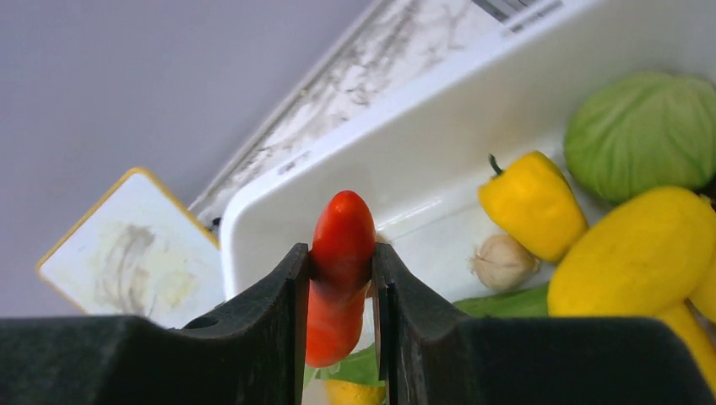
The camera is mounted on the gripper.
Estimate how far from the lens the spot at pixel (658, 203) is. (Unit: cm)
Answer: Roughly 22.0 centimeters.
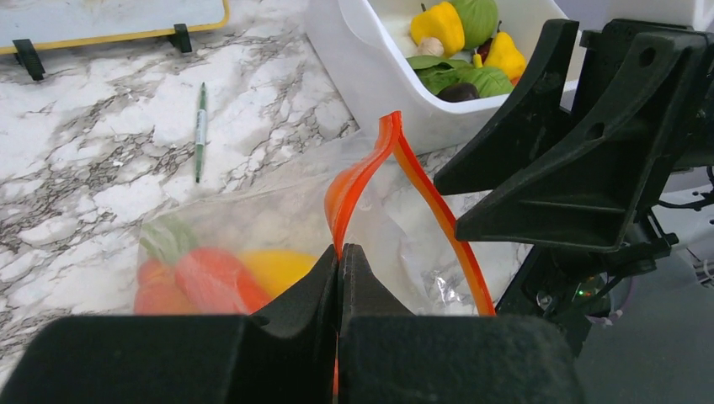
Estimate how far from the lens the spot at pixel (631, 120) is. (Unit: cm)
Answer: Roughly 15.6 centimeters.
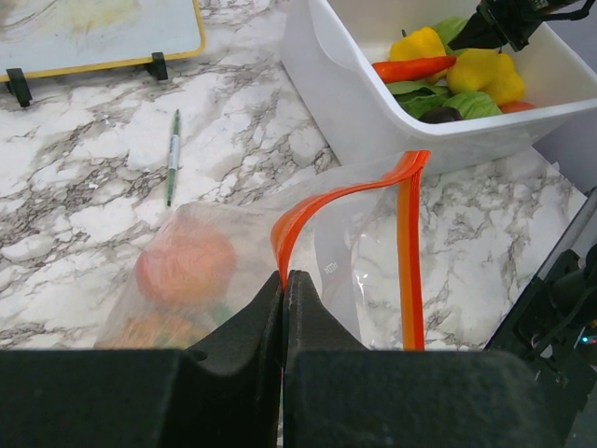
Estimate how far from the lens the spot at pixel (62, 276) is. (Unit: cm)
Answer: Roughly 35.7 centimeters.
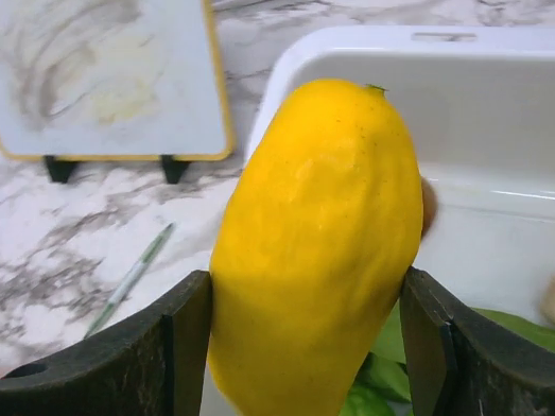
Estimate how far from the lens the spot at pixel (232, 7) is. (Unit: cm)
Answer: Roughly 56.4 centimeters.
